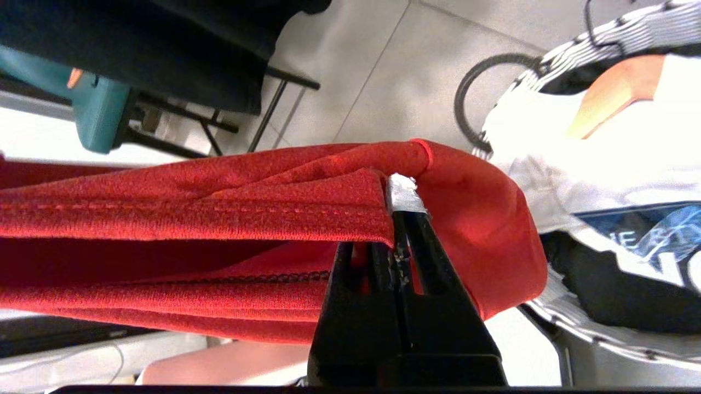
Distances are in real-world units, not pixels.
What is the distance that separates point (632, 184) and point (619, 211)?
29mm

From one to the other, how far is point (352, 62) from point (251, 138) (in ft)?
2.02

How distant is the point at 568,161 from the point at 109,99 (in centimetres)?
107.8

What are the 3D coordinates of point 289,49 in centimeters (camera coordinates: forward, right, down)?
(142.0, -25.9, -60.2)

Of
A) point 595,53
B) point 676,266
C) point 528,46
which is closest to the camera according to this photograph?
point 676,266

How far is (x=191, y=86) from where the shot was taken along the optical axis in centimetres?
45.8

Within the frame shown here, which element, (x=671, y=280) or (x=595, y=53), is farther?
(x=595, y=53)

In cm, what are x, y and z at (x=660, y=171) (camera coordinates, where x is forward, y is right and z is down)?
(33.8, 29.8, -2.6)

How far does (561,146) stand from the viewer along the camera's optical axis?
412 millimetres

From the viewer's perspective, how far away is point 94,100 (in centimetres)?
95.6

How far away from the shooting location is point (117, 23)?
387mm

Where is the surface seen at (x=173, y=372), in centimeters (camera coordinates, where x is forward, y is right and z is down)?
(30.5, -15.7, 15.2)

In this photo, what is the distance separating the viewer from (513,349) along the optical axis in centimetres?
49.5

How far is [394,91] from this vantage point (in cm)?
102.7

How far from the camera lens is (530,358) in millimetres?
482

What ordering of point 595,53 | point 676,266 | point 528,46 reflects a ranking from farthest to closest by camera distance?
point 528,46 > point 595,53 > point 676,266

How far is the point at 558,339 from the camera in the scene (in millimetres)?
491

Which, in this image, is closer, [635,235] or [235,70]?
[635,235]

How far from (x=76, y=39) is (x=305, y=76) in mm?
999

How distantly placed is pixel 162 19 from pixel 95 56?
0.281 feet

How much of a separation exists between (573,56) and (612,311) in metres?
0.30

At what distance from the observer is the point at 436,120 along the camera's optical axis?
91.8 cm

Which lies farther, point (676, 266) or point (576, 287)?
point (576, 287)
